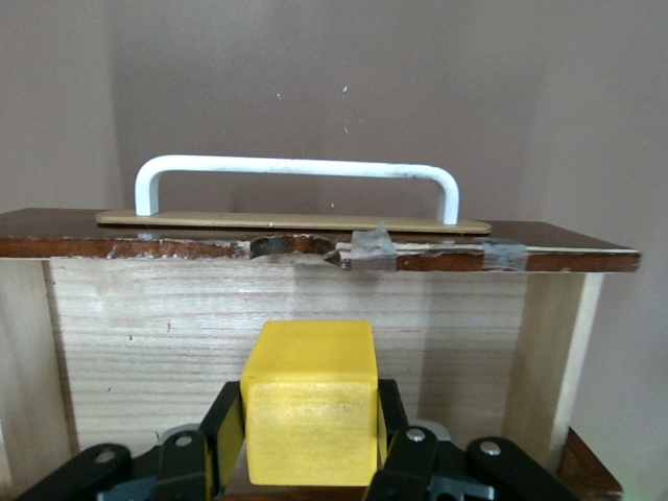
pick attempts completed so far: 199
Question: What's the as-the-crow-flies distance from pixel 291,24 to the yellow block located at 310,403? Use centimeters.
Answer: 28.7 cm

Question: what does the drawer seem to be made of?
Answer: it seems to be made of wood.

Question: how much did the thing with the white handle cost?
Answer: i can't tell its price from the photo.

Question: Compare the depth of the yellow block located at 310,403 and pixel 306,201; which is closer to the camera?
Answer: the yellow block located at 310,403

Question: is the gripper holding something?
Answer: yes, there's something held between its fingers.

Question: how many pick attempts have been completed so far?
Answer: 199 pick attempts

